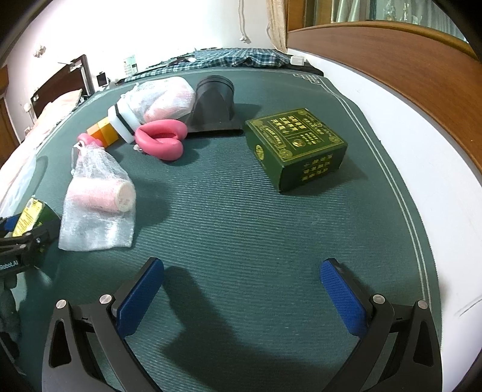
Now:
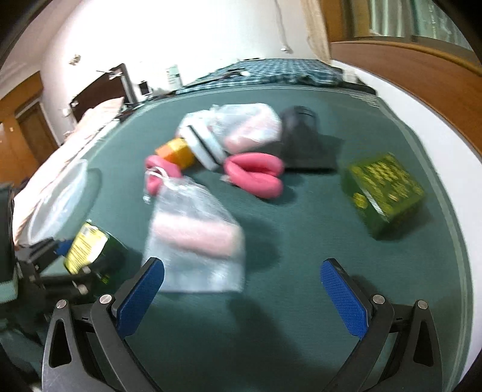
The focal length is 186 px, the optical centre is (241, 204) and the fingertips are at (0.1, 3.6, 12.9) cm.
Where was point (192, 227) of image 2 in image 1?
[91, 186]
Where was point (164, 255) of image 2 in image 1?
[75, 216]
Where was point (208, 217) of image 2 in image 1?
[103, 174]
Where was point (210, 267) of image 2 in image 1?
[106, 224]
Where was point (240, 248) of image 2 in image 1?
[128, 202]
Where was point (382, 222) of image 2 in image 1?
[279, 169]
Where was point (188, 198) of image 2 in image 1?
[93, 161]
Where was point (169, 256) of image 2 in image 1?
[78, 217]
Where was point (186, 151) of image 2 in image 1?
[109, 127]
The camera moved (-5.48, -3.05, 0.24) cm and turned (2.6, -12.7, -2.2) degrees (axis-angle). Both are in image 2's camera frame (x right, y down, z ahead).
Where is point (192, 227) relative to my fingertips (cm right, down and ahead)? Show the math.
In image 1: (91, 186)
Lens distortion: too large to triangulate
Depth ≈ 13.3 cm
Right of the camera = (x - centre x) × depth / focal length = (192 - 241) × 13.3 / 186 = -3.5 cm
Down from the camera = (y - centre y) × depth / focal length = (227 - 204) × 13.3 / 186 = 1.6 cm
Offset = (right, down, depth) - fingertips = (-3.5, 1.6, 13.3) - (0.1, 3.6, 12.9) = (-3.6, -2.0, 0.4) cm
Between the fingers? maybe
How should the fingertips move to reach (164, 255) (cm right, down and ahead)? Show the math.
In image 1: (75, 216)
Lens distortion: large, but it mostly cancels out here
With the camera's turn undone = (75, 216) rotated by (-2.6, 12.7, 2.2) degrees = (137, 217)
Parallax in y = 217 - 255 = -38 px
Pixels from centre = 217 - 204 = 13 px
Depth = (focal length × move down - pixels from centre × move ahead) / parallax = (186 × (-3.05) - 13 × 0.24) / (-38) = (-567.3 - 3.12) / (-38) = -570.42 / (-38) = 15.0 cm
Right of the camera ≈ -6.8 cm
Down from the camera ≈ 4.5 cm
Offset = (right, down, depth) - fingertips = (-6.8, 4.5, 15.0) - (0.1, 3.6, 12.9) = (-6.9, 0.9, 2.1) cm
Between the fingers? no
